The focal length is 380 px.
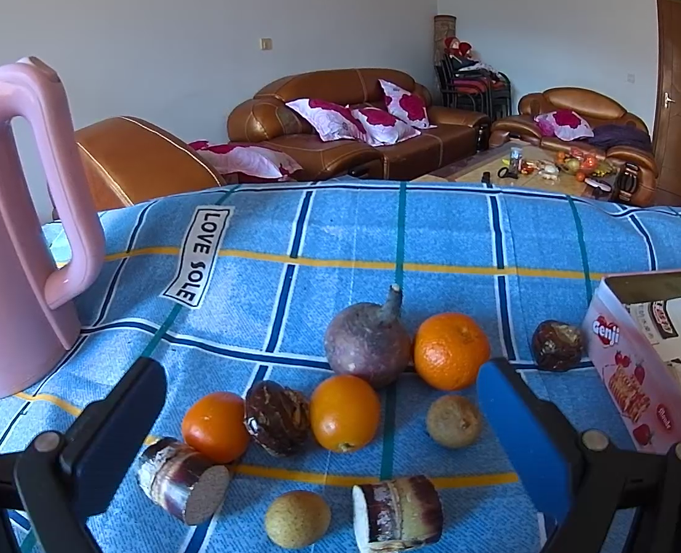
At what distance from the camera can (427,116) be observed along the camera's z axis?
2.896 m

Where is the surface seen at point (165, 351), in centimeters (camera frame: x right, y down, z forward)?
(-11.5, 5.1, 22.7)

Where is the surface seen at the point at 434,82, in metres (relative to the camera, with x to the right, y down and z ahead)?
(1.078, -2.157, 3.731)

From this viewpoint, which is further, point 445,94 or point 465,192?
point 445,94

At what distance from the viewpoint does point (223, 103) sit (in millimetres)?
2200

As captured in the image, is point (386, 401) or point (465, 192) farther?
point (465, 192)

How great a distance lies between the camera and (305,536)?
123 millimetres

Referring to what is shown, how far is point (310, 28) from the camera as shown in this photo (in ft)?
8.062

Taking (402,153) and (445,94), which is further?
(445,94)

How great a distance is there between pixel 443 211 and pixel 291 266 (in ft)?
0.421

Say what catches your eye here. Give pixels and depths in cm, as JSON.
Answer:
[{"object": "blue checked cloth", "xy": [331, 238], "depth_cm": 28.9}, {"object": "fruit", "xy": [344, 413], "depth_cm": 16.7}]

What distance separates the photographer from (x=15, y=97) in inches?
5.42

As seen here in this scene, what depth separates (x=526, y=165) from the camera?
164.1 centimetres

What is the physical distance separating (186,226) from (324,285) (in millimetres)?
132

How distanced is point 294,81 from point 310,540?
266.0 cm

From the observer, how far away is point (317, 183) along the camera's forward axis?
0.325 m

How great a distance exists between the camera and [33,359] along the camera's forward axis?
0.198 m

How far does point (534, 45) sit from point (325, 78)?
2.487 metres
